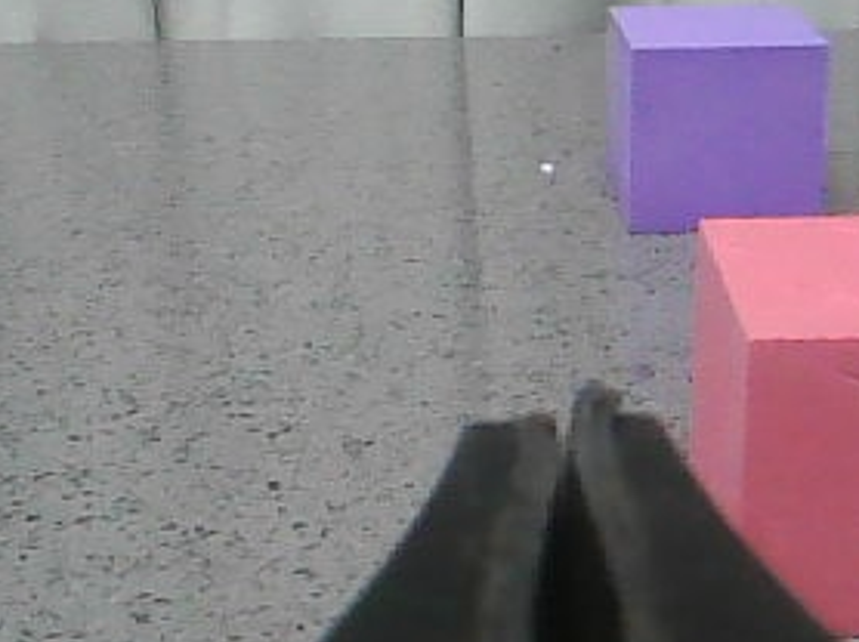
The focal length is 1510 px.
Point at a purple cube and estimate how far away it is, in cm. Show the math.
Pixel: (718, 128)
Edges: (610, 120), (826, 120)
Size in the image = 826 - 610 = 216 px
True size ≈ 6.7 cm
Distance from the camera = focal length · true size / size in the image = 1510 · 6.7 / 216 = 46.8 cm
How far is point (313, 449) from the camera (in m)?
0.347
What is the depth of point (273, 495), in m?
0.328
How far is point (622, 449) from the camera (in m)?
0.109
